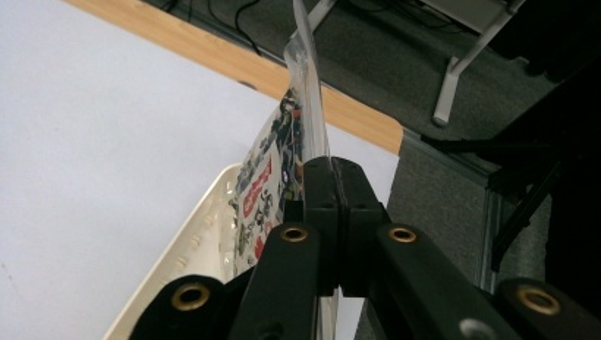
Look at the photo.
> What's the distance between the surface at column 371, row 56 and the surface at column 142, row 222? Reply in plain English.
The Euclidean distance from the surface at column 371, row 56 to the surface at column 142, row 222 measures 140.1 cm.
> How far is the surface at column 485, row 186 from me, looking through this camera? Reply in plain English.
The estimated depth of the surface at column 485, row 186 from the camera is 129.5 cm.
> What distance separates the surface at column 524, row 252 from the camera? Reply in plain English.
The distance between the lens and the surface at column 524, row 252 is 117.9 cm.
